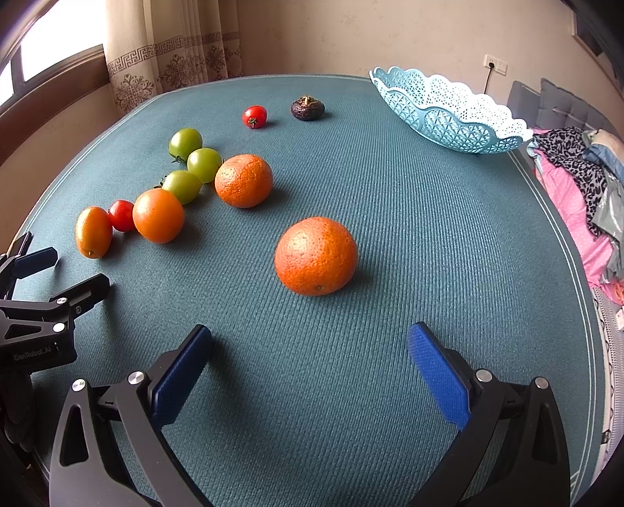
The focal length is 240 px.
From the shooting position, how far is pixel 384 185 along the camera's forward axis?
0.176 metres

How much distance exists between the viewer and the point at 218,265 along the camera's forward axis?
0.451 feet

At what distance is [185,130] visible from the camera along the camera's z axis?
7.50 inches

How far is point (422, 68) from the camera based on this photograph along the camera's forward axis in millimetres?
958

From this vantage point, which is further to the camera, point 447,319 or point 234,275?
point 234,275

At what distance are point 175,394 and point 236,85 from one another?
1.757 feet

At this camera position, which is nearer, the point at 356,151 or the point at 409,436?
the point at 409,436

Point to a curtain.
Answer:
(172, 43)

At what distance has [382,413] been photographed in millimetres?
89

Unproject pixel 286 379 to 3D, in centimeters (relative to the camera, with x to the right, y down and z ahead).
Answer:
(-1.1, 5.7, 10.1)

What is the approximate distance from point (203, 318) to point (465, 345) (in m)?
0.143

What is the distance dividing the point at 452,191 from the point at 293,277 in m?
0.158

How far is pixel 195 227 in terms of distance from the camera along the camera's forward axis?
15.6 cm

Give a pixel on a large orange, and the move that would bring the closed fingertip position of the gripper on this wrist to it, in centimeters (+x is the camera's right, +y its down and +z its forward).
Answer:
(316,256), offset (0.2, -3.7, -3.0)

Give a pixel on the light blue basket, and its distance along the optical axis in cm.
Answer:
[449,113], 15.3 cm

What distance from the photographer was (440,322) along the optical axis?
113mm

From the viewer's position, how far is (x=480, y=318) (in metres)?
0.111

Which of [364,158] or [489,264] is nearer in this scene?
[489,264]

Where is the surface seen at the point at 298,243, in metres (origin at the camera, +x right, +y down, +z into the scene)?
(-0.005, -0.006, 0.103)

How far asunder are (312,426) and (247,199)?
0.445 feet
